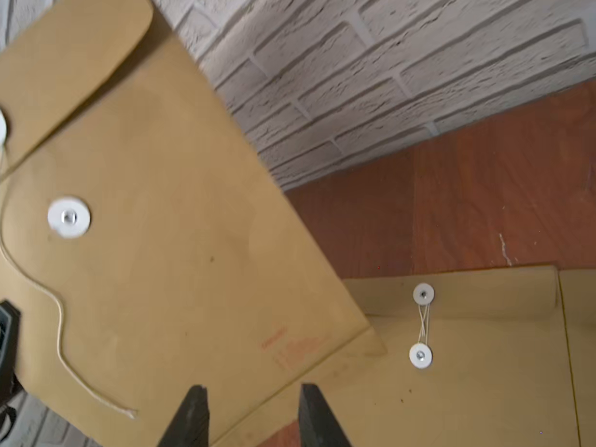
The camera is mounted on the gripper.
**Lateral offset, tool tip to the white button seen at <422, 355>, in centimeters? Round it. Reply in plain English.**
The sideways correction needed to align the end effector with the white button seen at <422, 355> is 18 cm right.

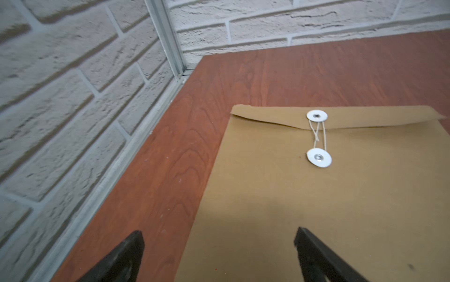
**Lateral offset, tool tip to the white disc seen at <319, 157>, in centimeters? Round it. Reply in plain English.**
The sideways correction needed to align the end effector with the white disc seen at <319, 157> is 11 cm right.

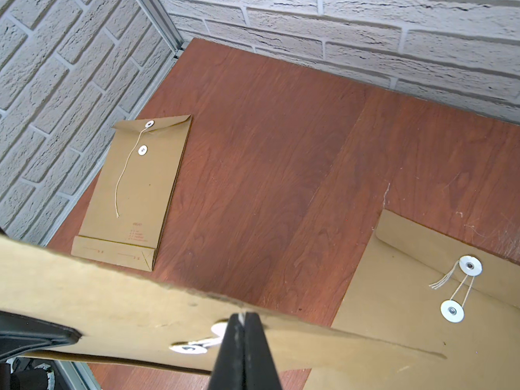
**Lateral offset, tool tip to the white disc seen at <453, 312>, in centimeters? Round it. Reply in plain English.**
The sideways correction needed to align the end effector with the white disc seen at <453, 312> is 26 cm right.

